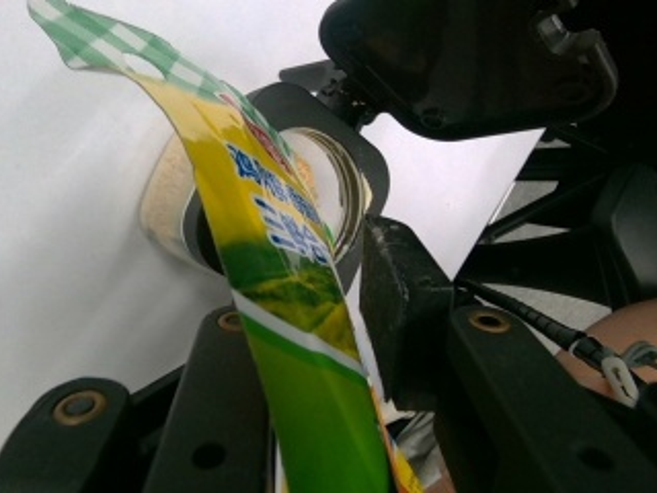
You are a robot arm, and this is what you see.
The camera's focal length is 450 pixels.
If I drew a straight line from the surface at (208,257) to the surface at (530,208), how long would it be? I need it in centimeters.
approximately 137.4 cm
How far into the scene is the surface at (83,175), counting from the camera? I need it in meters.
approximately 0.191 m
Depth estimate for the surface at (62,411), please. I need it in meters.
approximately 0.057 m
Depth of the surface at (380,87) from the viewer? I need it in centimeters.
approximately 16.5 cm
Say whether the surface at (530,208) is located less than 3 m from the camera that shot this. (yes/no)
yes
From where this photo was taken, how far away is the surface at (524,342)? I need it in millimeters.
approximately 73 mm
